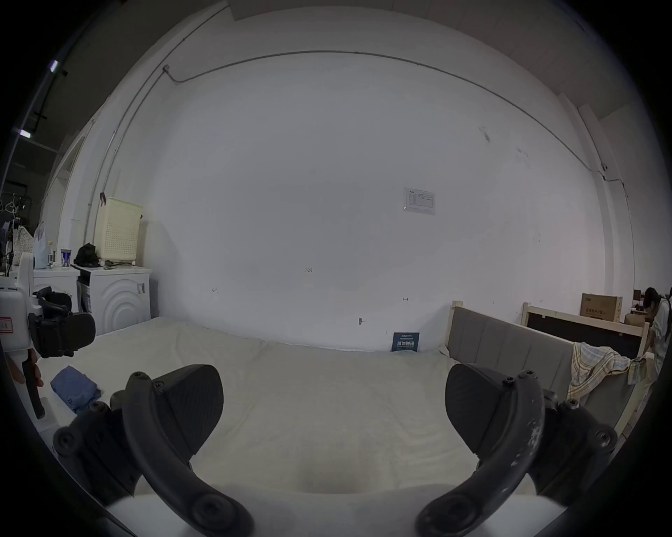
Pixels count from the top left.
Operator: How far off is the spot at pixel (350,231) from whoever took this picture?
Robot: 1174 mm.
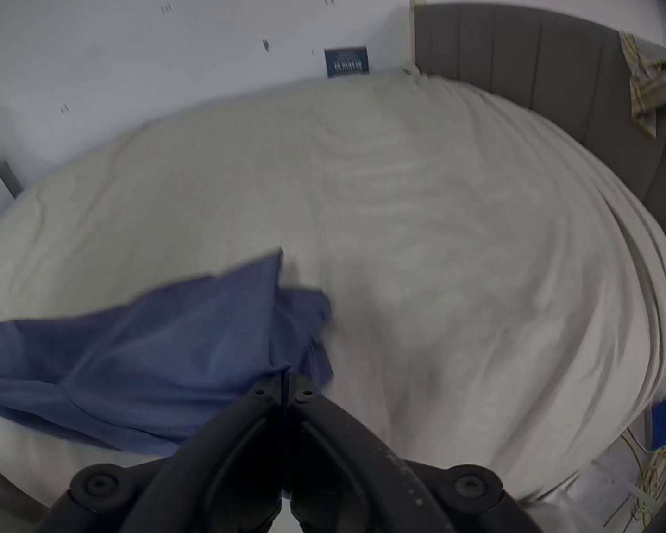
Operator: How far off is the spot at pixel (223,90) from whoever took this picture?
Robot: 835 mm.
